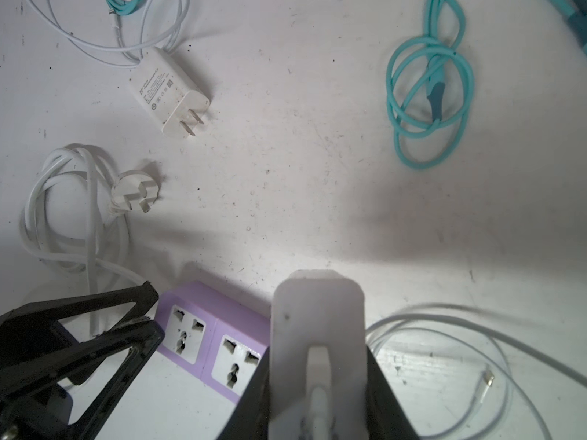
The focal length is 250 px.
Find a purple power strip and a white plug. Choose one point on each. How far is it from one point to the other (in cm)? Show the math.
Purple power strip: pixel (229, 319), depth: about 18.8 cm
White plug: pixel (166, 92), depth: about 20.7 cm
Offset across the image: about 18.1 cm
Depth offset = 20.7 - 18.8 = 1.9 cm
Total distance = sqrt(offset across the image^2 + depth offset^2) = sqrt(18.1^2 + 1.9^2) = 18.2 cm
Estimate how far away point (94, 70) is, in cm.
26.5
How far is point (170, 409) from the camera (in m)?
0.23
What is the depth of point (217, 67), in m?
0.22
